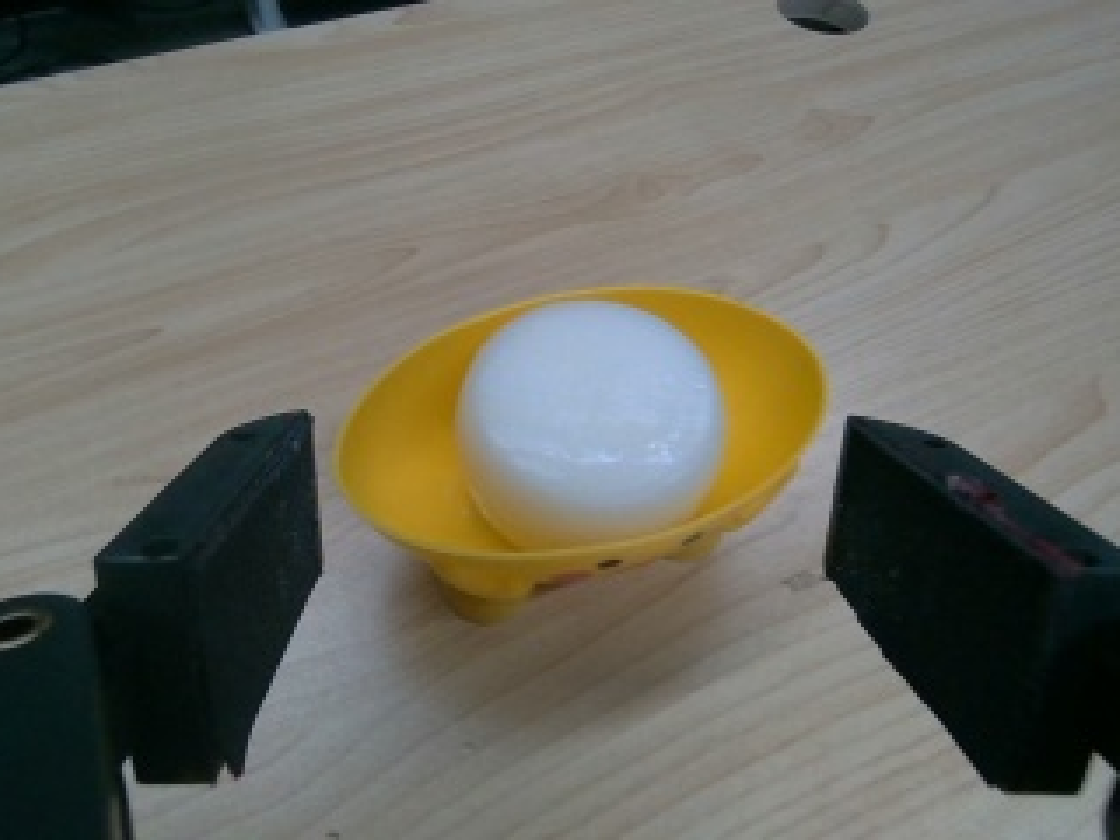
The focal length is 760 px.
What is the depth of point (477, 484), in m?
0.183
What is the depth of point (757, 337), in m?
0.211
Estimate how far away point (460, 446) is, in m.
0.188
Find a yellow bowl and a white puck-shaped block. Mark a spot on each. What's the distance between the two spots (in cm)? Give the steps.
Yellow bowl: pixel (400, 470), depth ≈ 19.7 cm
White puck-shaped block: pixel (589, 397), depth ≈ 17.9 cm
Offset in the image plane ≈ 5.0 cm
Depth offset = 19.7 − 17.9 = 1.8 cm
Distance = √(offset in the image plane² + depth offset²) = √(5.0² + 1.8²) = 5.3 cm
